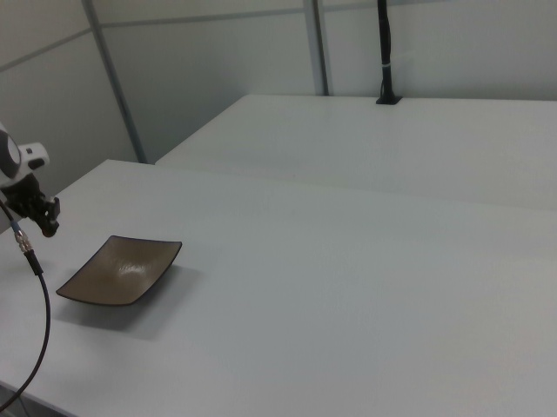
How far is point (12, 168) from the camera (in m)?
1.022
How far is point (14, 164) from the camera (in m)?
1.025
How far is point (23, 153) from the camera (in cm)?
113.9
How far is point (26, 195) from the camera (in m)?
1.165
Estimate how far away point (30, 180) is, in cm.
116.8
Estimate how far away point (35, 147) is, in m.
1.163
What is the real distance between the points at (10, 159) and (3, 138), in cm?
4.8
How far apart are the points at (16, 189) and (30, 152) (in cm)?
8.7
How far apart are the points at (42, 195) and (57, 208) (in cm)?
4.3
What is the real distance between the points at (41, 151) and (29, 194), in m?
0.100
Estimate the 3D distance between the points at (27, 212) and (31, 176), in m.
0.103
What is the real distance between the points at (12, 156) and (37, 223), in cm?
28.3
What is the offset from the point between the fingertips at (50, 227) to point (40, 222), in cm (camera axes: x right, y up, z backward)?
-1.9, 1.1, 1.5
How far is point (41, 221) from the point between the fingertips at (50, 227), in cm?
2.6
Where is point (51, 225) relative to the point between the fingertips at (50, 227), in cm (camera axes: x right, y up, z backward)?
1.4, 0.5, 2.7
